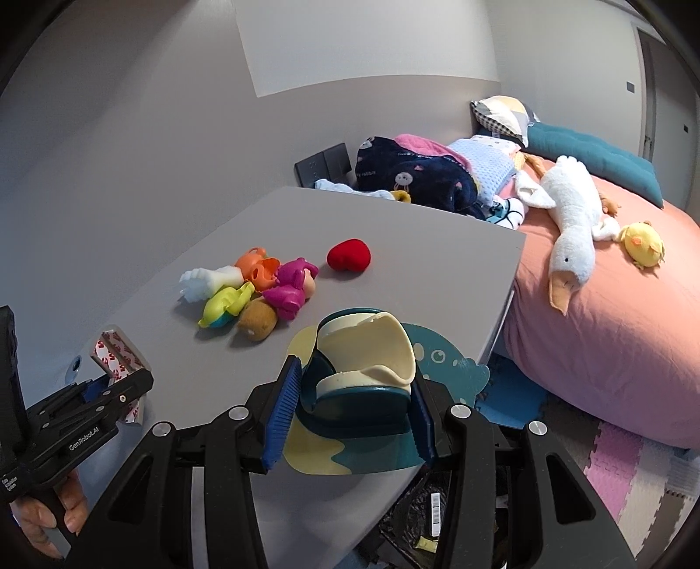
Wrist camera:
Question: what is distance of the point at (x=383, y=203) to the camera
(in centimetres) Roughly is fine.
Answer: 40 cm

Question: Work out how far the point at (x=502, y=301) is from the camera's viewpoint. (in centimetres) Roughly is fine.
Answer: 23 cm

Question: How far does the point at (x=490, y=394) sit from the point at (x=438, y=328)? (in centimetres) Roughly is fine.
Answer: 83 cm

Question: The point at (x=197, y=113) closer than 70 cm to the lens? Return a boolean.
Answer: true

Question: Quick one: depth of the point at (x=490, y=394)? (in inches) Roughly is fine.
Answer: 33 in

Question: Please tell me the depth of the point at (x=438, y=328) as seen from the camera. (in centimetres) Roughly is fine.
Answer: 22 cm

